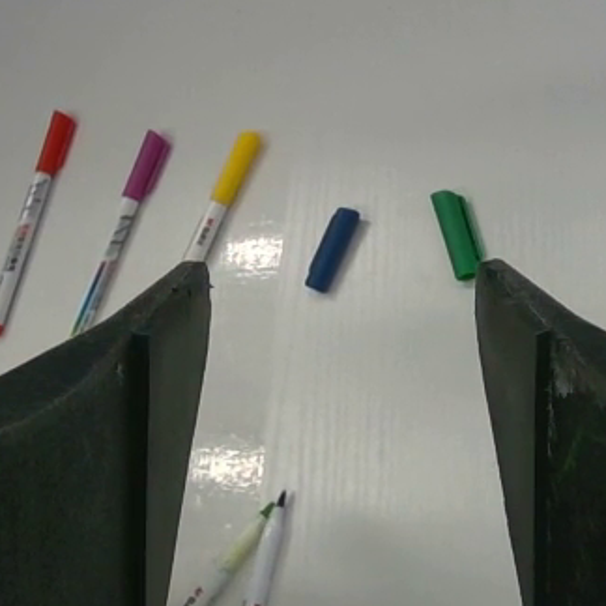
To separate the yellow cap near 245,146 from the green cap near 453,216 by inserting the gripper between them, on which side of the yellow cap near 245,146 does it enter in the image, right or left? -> right
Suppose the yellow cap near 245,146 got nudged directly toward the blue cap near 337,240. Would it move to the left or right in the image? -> right
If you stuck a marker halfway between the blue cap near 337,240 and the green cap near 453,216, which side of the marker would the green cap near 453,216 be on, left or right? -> right
